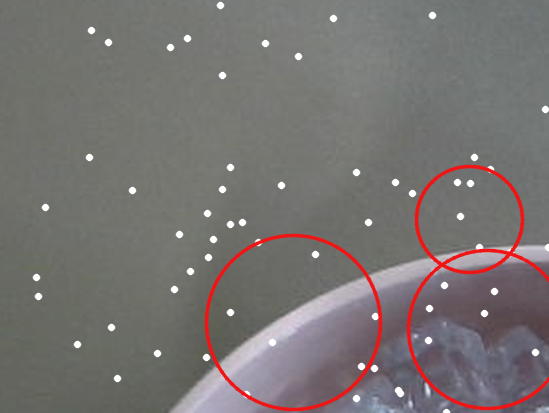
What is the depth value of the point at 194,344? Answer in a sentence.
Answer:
The distance from the camera to the point at 194,344 is 11.4 inches.
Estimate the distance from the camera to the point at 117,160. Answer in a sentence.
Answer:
Looking through the camera, the point at 117,160 is about 11.7 inches away.
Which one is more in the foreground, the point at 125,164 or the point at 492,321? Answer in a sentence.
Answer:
Depth-wise, of the point at 125,164 and the point at 492,321, the nearer is the point at 492,321.
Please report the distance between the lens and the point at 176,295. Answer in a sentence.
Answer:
Along the camera's viewing axis, the point at 176,295 is 11.5 inches out.
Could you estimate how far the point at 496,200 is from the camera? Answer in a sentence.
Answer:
The z-distance from the camera to the point at 496,200 is 11.2 inches.
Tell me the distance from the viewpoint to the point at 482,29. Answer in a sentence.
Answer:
Relative to the camera, the point at 482,29 sits at a depth of 11.5 inches.
